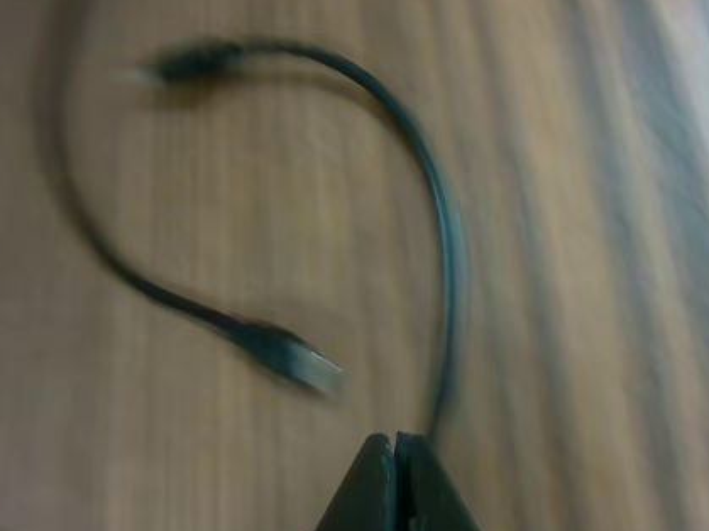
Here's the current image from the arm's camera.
does the camera sit more than 8 cm from the point at (x=383, y=430) Answer: Yes.
So is the point at (x=126, y=394) further from the camera than 20 cm, would you say? Answer: No.
is the point at (x=276, y=61) behind the point at (x=410, y=328) depth-wise Answer: Yes.
Looking at this photo, would you say the point at (x=7, y=525) is nearer to the camera than the point at (x=378, y=325)? Answer: No.
is the point at (x=547, y=325) closer than 20 cm to the camera Answer: Yes.
Distance between the point at (x=547, y=325) and the point at (x=383, y=430) please
A rough figure will do. Answer: ~4 cm.
Not the pixel distance, the real one: how far is the point at (x=410, y=328) from the point at (x=276, y=61)? A rough figure will do. Answer: ~8 cm.
Estimate the real-world distance between the point at (x=126, y=394) and the point at (x=7, y=525). A rough figure will do. Answer: ~5 cm.
